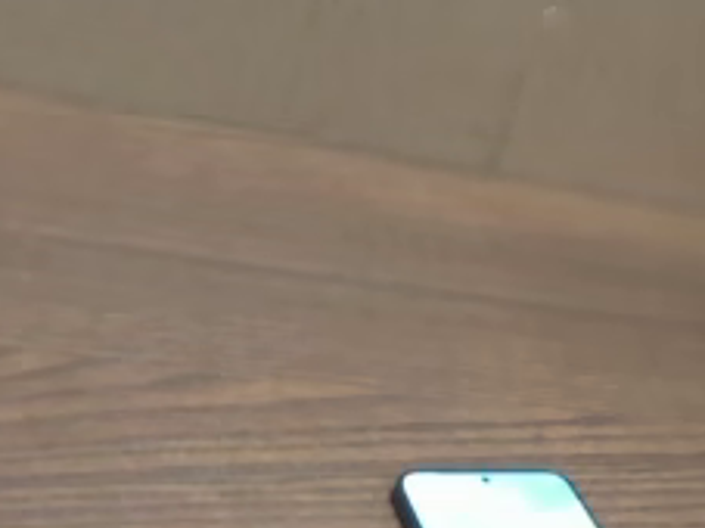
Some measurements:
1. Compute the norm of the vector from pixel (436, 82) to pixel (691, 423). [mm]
approx. 271 millimetres
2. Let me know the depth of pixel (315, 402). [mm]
approx. 408 millimetres
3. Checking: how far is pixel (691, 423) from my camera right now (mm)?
approx. 477 millimetres
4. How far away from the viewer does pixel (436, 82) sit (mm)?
approx. 639 millimetres
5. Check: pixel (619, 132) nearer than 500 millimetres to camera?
no
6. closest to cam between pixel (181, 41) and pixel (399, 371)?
pixel (399, 371)
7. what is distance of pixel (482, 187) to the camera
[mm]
approx. 655 millimetres
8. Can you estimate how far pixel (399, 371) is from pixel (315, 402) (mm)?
approx. 52 millimetres
